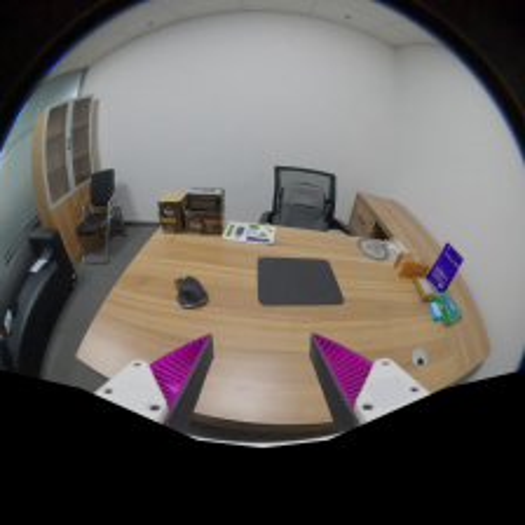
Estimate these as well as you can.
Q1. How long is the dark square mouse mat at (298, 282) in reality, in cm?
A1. 25.1 cm

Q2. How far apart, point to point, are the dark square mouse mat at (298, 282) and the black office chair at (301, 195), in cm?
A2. 73.2 cm

